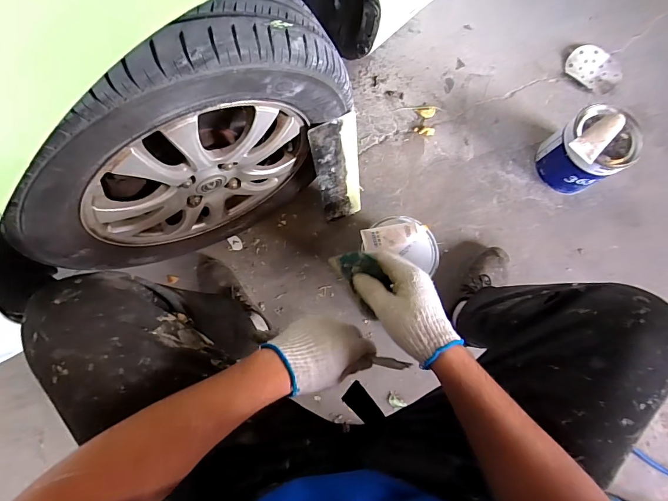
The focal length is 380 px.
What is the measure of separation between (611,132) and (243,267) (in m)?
0.851

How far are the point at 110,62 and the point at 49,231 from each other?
29.2 centimetres

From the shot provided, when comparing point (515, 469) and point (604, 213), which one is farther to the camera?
point (604, 213)

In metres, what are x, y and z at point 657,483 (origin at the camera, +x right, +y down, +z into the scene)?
(0.723, 0.521, 0.842)

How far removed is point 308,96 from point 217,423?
0.415 meters

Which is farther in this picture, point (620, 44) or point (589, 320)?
point (620, 44)

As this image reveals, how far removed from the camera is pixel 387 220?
752mm

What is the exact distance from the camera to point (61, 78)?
280 millimetres

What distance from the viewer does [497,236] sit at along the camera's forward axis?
0.905 metres

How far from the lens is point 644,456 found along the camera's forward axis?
83.0cm

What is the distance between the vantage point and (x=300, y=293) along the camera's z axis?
858 millimetres

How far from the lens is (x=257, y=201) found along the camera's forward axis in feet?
2.606

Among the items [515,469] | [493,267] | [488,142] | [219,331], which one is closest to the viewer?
[515,469]

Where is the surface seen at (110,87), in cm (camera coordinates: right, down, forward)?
(-21.2, -15.5, 35.8)

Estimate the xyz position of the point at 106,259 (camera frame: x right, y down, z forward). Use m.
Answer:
(-0.390, 0.016, 0.643)

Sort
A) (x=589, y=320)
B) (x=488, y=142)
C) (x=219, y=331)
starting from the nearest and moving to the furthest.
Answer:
(x=589, y=320) → (x=219, y=331) → (x=488, y=142)

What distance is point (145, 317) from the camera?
0.403m

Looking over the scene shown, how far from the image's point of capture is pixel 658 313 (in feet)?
1.250

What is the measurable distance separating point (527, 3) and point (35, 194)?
49.35 inches

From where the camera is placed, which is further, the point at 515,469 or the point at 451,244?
the point at 451,244

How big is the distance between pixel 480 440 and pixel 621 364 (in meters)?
0.158

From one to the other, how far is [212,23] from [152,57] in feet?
0.241

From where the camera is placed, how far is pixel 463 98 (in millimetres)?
964
